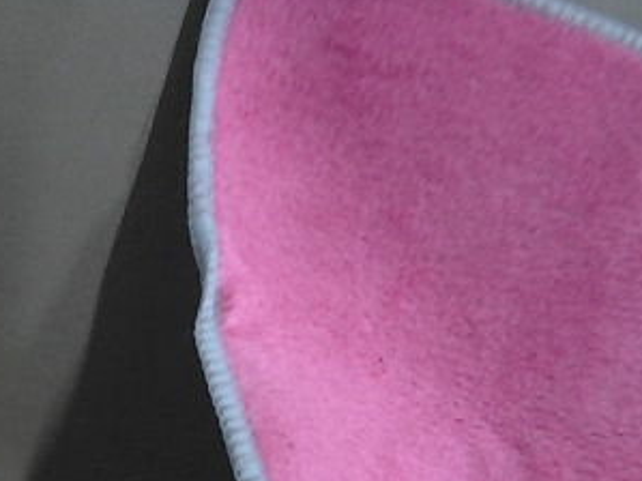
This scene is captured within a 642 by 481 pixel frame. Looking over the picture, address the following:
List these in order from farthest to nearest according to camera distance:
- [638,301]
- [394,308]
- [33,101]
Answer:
[638,301] → [394,308] → [33,101]

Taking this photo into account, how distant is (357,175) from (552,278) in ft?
0.21

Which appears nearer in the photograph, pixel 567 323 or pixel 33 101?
pixel 33 101

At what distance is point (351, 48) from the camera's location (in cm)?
27.3

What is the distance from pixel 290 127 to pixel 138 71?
42mm

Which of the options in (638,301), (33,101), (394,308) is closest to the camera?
(33,101)

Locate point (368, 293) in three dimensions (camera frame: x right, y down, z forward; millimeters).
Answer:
(13, 14, 268)

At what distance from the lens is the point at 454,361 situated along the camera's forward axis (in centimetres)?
27.5

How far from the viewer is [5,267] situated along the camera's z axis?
246 millimetres

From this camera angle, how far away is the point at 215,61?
26.0cm

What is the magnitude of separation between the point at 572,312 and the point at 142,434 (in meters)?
0.13

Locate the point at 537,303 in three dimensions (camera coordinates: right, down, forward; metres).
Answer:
(0.061, 0.018, 0.286)

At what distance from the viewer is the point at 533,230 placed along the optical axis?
0.29 m

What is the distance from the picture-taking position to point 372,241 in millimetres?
271

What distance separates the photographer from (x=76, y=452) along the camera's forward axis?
9.81 inches

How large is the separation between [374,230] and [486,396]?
55 mm

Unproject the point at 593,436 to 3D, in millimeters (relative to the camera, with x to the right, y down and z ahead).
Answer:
(78, 56, 288)

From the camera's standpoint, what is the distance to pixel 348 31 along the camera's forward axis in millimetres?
273

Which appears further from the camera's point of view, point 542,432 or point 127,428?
point 542,432

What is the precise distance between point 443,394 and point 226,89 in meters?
0.10

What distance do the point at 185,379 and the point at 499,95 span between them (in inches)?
4.60

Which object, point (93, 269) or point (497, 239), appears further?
point (497, 239)

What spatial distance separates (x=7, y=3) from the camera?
0.25m
